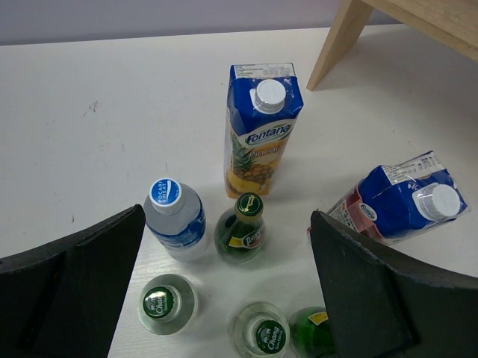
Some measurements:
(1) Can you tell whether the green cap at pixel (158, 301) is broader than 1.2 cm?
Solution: yes
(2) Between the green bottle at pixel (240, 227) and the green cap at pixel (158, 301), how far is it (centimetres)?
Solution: 11.2
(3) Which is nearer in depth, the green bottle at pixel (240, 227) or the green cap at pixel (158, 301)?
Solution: green cap
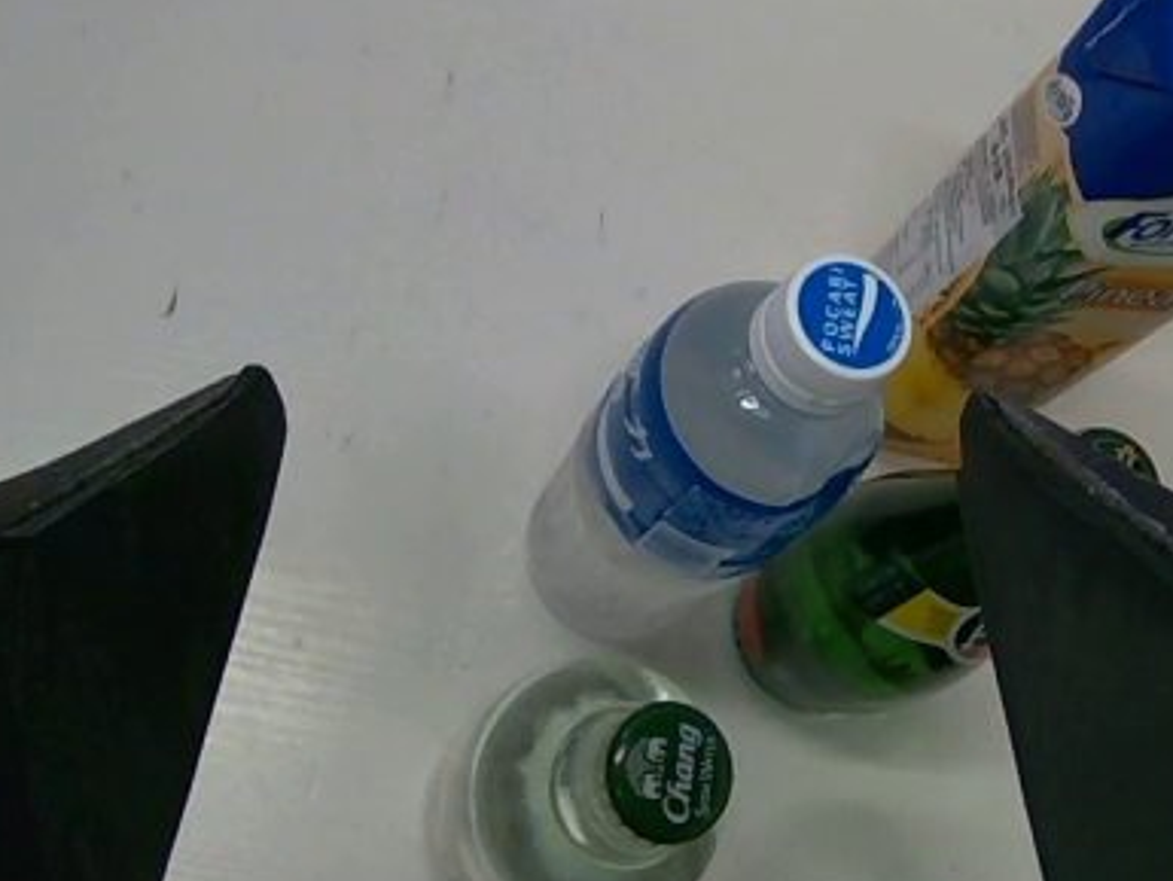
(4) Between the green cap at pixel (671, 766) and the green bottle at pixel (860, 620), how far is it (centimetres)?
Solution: 12.0
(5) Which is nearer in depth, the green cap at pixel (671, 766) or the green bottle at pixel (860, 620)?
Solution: green cap
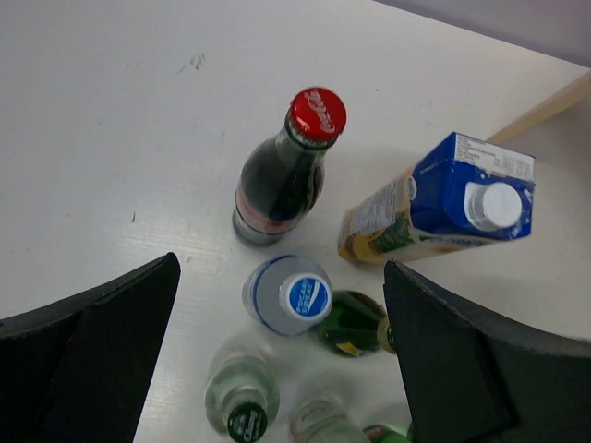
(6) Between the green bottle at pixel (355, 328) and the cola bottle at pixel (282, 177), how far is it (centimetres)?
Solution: 15.8
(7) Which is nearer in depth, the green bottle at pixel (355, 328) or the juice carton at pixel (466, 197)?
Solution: juice carton
